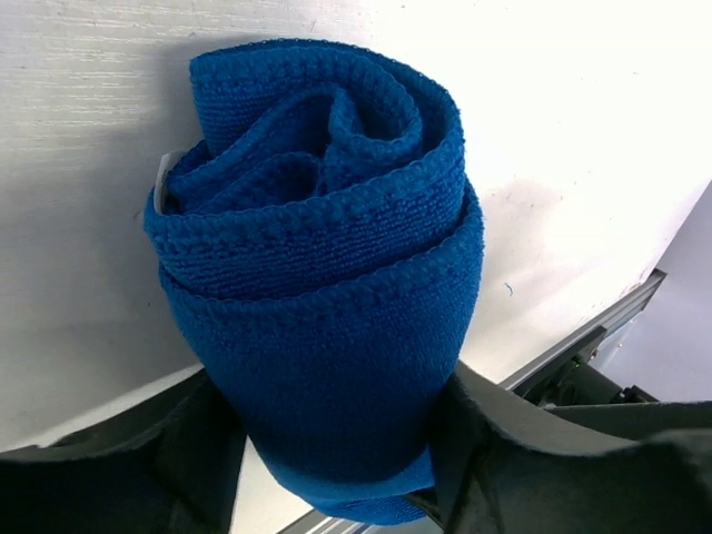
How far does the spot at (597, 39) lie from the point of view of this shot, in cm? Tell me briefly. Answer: From the viewpoint of this photo, the spot at (597, 39) is 19.8 cm away.
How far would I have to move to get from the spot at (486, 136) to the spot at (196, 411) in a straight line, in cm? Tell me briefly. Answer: The distance separating the spot at (486, 136) and the spot at (196, 411) is roughly 15.4 cm.
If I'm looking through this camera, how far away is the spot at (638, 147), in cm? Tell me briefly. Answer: Seen from the camera, the spot at (638, 147) lies at a depth of 30.7 cm.
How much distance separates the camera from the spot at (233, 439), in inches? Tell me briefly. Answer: The z-distance from the camera to the spot at (233, 439) is 4.4 in.
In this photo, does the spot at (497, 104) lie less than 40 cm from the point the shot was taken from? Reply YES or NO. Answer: YES
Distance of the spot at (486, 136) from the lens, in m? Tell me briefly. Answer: The spot at (486, 136) sits 0.183 m from the camera.
